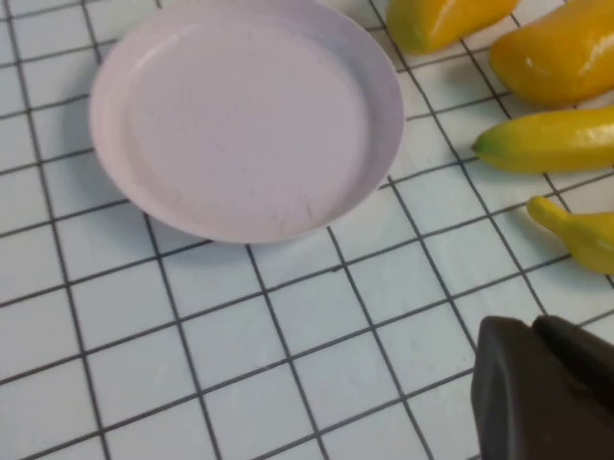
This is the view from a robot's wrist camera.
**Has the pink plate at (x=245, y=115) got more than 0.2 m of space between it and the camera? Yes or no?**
yes

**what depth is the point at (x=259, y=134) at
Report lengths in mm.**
About 355 mm.

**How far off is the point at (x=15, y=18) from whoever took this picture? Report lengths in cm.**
Close to 38.4 cm.

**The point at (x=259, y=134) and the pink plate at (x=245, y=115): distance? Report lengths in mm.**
~16 mm

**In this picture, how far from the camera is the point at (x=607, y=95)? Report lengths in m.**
Close to 0.391 m.

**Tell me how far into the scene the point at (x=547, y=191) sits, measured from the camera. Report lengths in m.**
Maybe 0.355 m.

